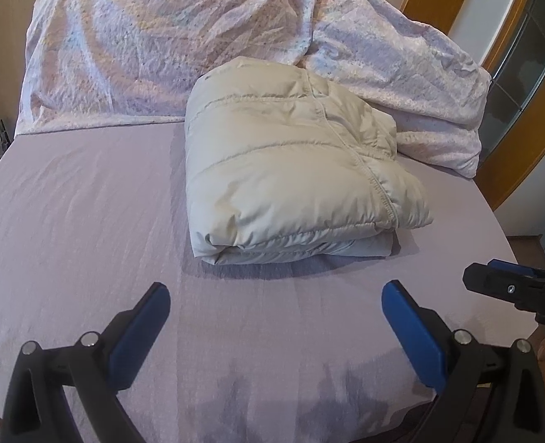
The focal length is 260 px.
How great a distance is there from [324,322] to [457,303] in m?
0.240

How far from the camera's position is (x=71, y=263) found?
21.5cm

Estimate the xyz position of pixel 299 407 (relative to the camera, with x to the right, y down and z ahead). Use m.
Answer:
(0.024, 0.177, 0.196)

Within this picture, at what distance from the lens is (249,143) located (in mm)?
248

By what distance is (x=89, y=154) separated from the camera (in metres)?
0.306

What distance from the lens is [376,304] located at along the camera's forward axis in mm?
283

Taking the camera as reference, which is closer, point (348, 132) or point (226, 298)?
point (226, 298)

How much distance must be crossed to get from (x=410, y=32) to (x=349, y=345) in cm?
59.1

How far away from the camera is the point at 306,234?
8.99 inches

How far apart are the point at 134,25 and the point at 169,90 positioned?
13.7cm

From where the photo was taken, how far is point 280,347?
9.06 inches

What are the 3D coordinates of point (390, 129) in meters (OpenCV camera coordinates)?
(0.176, -0.136, 0.335)

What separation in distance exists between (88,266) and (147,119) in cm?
26.9

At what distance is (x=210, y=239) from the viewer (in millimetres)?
211

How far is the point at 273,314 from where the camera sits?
25.1 centimetres

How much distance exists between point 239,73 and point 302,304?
295 mm

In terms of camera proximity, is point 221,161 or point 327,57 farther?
point 327,57

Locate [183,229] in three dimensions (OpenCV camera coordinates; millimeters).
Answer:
(-102, 9, 283)

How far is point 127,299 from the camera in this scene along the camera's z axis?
0.711ft

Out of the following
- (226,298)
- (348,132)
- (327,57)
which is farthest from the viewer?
(327,57)

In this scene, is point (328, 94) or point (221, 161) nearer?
point (221, 161)

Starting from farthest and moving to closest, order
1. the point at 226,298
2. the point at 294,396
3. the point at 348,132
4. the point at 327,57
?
1. the point at 327,57
2. the point at 348,132
3. the point at 226,298
4. the point at 294,396

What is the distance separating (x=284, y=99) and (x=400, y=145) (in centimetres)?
34.2
